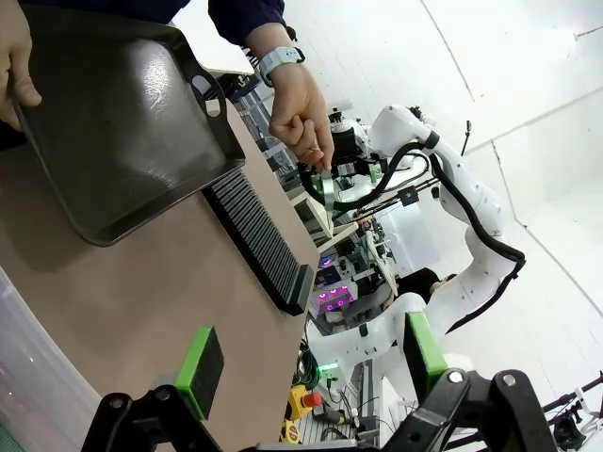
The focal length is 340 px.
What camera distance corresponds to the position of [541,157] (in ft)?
12.754

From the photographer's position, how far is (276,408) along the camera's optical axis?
0.560 meters

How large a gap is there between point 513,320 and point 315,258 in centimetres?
300.8

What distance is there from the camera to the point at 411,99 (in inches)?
152.01

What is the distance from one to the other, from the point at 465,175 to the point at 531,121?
4255 millimetres

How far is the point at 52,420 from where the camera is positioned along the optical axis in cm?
22.2

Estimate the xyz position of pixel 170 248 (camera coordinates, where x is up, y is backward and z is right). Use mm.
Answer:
(-26, -503, -203)

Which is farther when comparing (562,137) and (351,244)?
(562,137)

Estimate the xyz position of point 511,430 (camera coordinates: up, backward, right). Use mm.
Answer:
(-56, -71, 59)

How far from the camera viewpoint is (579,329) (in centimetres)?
235.2

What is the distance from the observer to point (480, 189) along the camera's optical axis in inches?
28.23

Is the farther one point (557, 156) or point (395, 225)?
point (557, 156)

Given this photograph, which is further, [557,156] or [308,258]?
[557,156]

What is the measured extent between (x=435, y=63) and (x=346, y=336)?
3820 mm

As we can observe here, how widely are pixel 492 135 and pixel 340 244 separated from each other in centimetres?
278.5

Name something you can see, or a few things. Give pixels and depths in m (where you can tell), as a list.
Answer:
- tray [123,123]
- hand-held PCB [325,193]
- rack [259,240]: 0.745 m

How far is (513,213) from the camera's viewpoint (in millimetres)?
4322

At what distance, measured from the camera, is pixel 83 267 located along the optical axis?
0.341m
